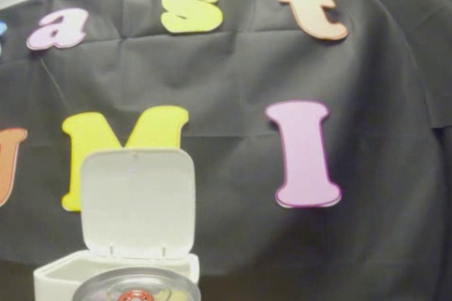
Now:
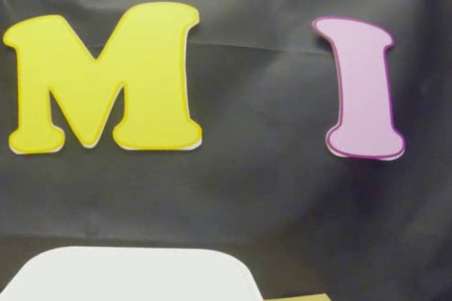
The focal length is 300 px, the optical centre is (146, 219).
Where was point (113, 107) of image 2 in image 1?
hidden
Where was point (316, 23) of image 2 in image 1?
[268, 111]
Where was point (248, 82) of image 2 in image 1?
[220, 162]
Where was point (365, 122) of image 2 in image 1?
[305, 180]
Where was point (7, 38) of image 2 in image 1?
[65, 127]
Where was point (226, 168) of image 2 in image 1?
[206, 222]
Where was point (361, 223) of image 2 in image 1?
[318, 259]
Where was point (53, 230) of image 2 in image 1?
hidden
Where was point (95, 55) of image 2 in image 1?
[123, 145]
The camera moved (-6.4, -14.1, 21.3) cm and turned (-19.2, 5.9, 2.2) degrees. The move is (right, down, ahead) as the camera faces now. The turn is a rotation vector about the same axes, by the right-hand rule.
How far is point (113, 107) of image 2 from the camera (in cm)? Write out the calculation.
Same point in image 1: hidden, so can't triangulate
Depth ≈ 46.5 cm
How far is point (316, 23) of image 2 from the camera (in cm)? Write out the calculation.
Same point in image 1: (268, 111)
Lens distortion: too large to triangulate
Depth ≈ 33.6 cm
